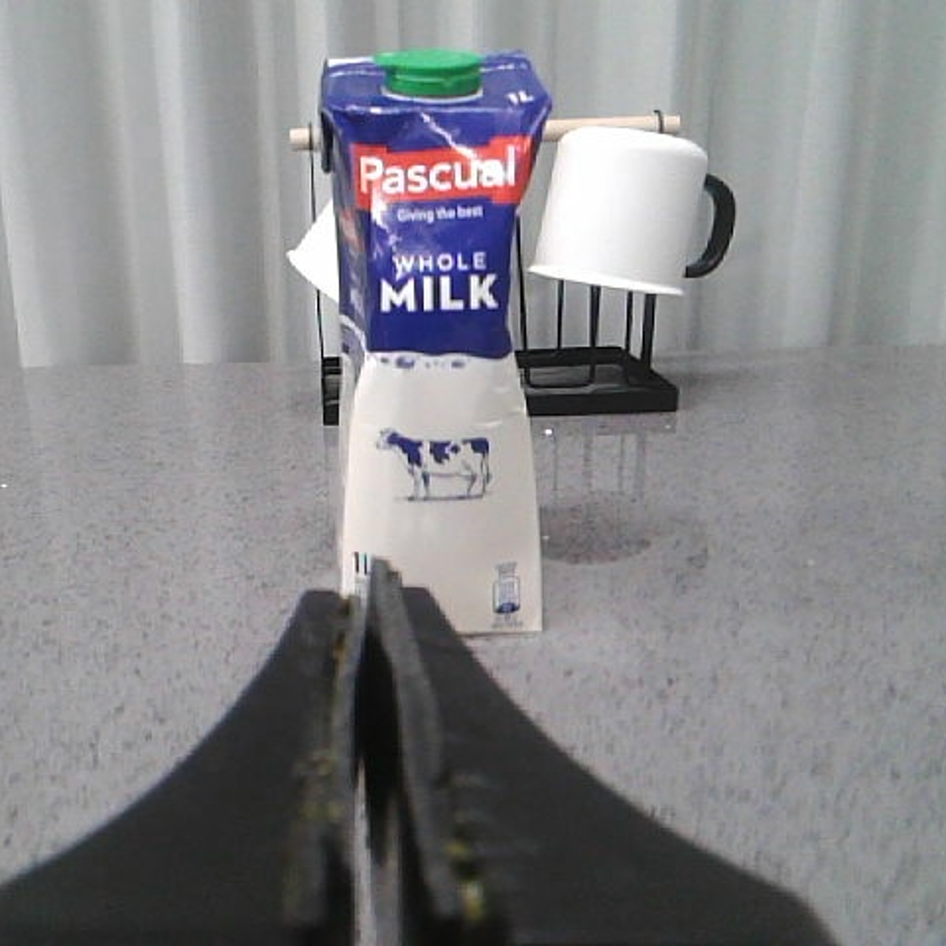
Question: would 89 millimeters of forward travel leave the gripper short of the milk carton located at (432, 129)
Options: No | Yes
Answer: Yes

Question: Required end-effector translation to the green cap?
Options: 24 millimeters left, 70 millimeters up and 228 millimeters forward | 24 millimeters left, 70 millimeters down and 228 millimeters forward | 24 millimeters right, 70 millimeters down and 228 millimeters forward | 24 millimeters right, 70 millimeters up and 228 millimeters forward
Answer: 24 millimeters right, 70 millimeters up and 228 millimeters forward

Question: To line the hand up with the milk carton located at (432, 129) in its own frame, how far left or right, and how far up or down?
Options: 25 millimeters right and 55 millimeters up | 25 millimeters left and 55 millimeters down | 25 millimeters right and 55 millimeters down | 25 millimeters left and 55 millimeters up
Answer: 25 millimeters right and 55 millimeters up

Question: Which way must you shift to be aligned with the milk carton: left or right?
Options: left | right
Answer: right

